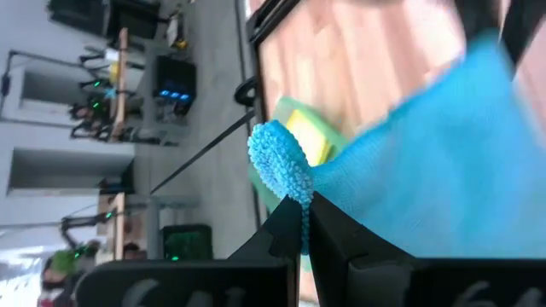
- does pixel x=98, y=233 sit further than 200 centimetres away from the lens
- yes
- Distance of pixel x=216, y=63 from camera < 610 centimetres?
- yes
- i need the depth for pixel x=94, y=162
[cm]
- 417.4 centimetres
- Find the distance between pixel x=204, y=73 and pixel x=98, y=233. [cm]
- 211.4 centimetres
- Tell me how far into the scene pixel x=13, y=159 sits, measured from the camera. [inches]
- 140.7 inches
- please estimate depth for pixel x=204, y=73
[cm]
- 328.2 centimetres
